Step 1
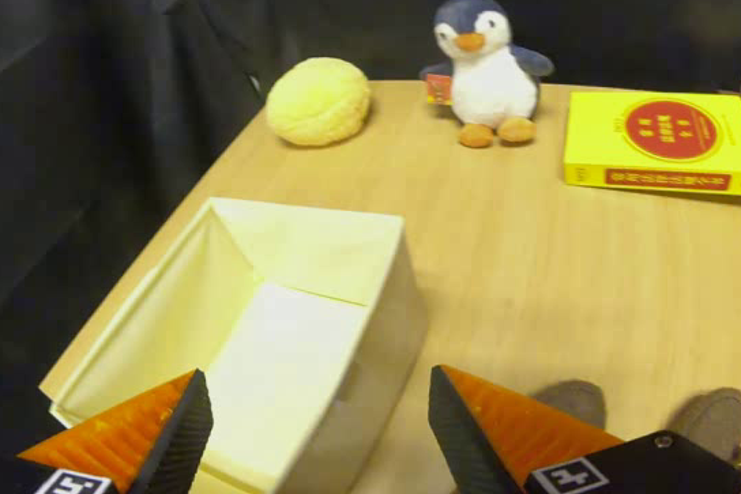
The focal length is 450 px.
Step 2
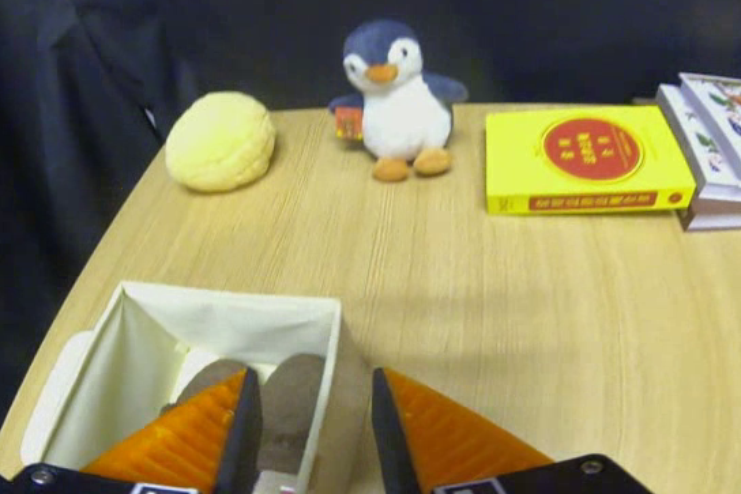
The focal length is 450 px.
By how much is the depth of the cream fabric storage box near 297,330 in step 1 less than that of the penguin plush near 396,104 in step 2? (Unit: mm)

98

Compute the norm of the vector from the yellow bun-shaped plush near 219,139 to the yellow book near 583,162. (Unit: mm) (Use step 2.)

469

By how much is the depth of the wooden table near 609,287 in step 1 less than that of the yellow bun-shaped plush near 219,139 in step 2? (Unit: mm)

223

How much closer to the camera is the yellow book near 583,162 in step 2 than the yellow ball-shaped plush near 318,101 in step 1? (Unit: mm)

167

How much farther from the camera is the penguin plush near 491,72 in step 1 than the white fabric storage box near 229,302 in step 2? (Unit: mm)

221

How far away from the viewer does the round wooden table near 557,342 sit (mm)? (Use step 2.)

371

